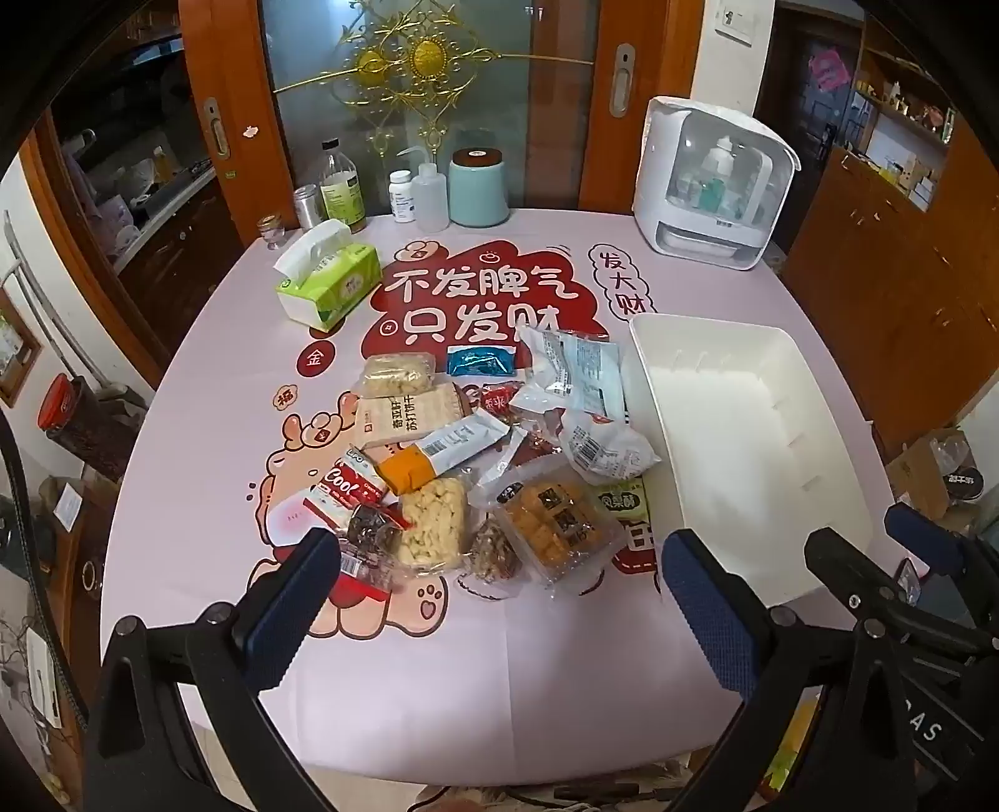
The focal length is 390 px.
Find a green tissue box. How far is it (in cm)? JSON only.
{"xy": [330, 285], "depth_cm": 44.9}
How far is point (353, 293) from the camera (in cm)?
50.0
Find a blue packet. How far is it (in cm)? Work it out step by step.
Pixel: (479, 361)
Edge pixels: (446, 360), (514, 361)
Size in pixels = sqrt((514 - 446)^2 + (361 - 360)^2) = 68 px
Real size ≈ 7.9 cm
Depth = focal length * real size / size in pixels = 390 * 7.9 / 68 = 45.3 cm
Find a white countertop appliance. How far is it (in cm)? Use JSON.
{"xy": [712, 187], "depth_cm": 49.2}
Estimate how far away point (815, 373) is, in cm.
46.9
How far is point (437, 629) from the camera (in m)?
0.30
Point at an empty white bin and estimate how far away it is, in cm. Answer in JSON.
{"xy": [749, 437], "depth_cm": 40.2}
